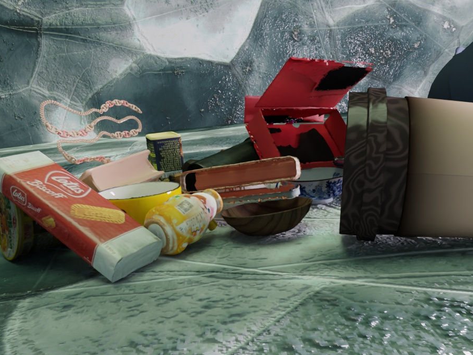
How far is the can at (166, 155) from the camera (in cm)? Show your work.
Opposite edges: (161, 132), (167, 177)
Real span ≈ 10.5 cm
Span in pixels = √((167 - 161)² + (177 - 132)²) = 45 px
Focal length ≈ 480 px
Distance = focal length × real span / span in pixels = 480 × 10.5 / 45 = 112.0 cm
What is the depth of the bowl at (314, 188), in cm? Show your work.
Opposite edges: (292, 182), (342, 182)
Real span ≈ 7.9 cm
Span in pixels = 342 - 292 = 50 px
Distance = focal length × real span / span in pixels = 480 × 7.9 / 50 = 75.8 cm
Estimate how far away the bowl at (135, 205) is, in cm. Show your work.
Opposite edges: (103, 197), (179, 184)
Real span ≈ 10.6 cm
Span in pixels = √((179 - 103)² + (197 - 184)²) = 77 px
Distance = focal length × real span / span in pixels = 480 × 10.6 / 77 = 66.1 cm
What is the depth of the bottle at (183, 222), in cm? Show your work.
Opposite edges: (156, 236), (219, 194)
Real span ≈ 9.4 cm
Span in pixels = √((219 - 156)² + (236 - 194)²) = 76 px
Distance = focal length × real span / span in pixels = 480 × 9.4 / 76 = 59.4 cm
